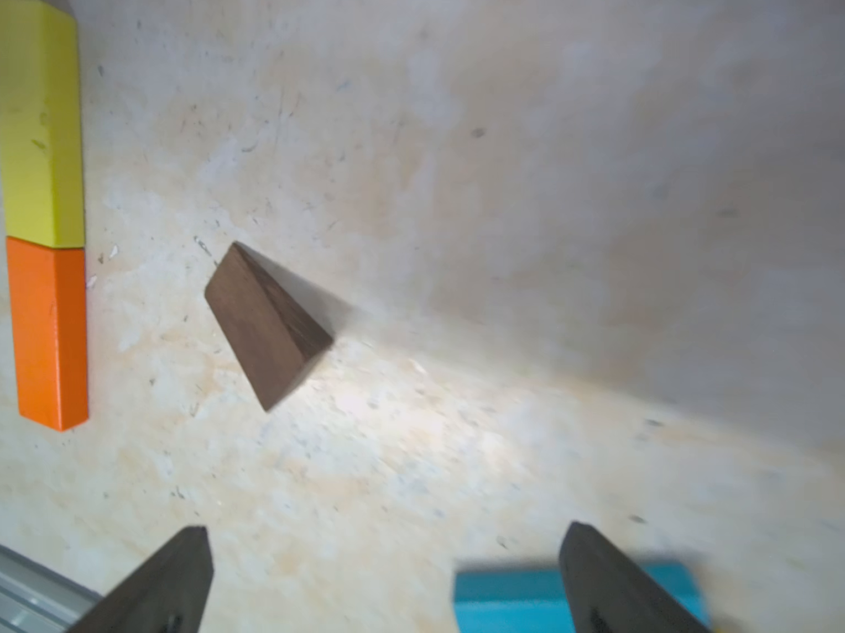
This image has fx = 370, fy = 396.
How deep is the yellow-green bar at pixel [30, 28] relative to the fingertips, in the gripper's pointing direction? about 10.9 cm
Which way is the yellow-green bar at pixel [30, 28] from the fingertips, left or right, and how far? left: 13.8 cm
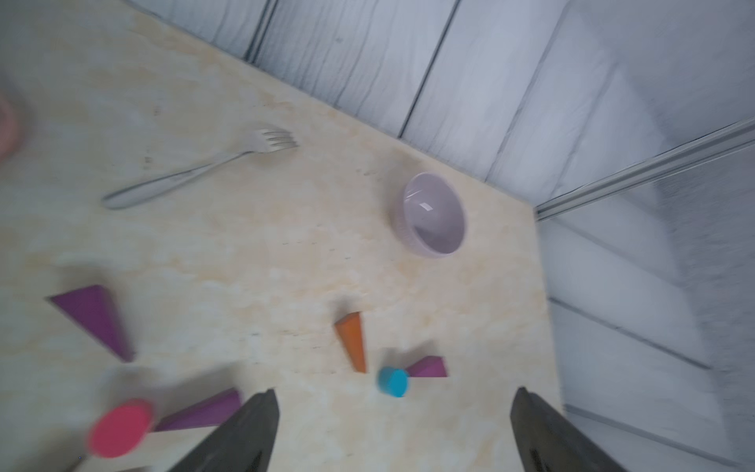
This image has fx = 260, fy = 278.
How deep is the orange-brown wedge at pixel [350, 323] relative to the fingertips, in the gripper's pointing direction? about 17.2 cm
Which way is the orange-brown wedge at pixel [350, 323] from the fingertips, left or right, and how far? left: 4.1 cm
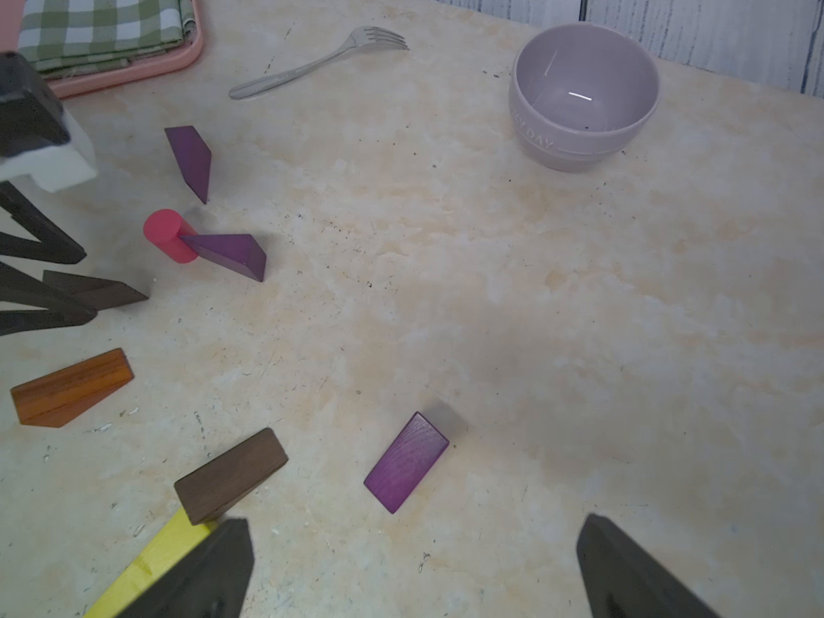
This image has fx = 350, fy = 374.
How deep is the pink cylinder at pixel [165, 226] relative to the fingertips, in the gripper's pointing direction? about 21.4 cm
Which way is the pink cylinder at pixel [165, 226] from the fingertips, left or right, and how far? left: 20.2 cm
